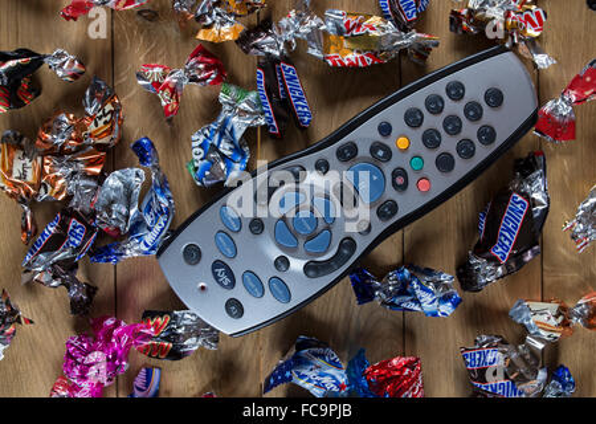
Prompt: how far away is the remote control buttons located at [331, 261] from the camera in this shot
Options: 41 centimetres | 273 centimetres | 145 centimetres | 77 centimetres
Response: 41 centimetres

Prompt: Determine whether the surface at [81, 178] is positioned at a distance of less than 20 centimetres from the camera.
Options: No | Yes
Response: No

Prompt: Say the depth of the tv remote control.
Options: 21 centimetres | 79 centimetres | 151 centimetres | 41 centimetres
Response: 41 centimetres

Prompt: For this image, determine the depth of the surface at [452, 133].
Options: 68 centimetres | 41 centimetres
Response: 41 centimetres

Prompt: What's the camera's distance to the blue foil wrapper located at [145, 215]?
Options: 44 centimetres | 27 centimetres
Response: 44 centimetres

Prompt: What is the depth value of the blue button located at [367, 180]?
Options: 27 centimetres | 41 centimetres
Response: 41 centimetres

